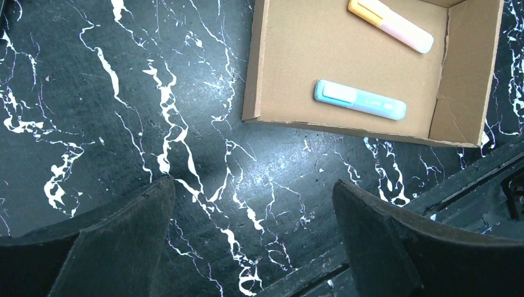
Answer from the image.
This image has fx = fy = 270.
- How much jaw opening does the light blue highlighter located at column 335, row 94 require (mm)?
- approximately 23 mm
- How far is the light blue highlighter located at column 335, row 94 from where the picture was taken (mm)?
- approximately 296 mm
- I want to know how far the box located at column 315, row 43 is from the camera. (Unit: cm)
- approximately 31 cm
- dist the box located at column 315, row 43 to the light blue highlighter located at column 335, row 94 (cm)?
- approximately 6 cm
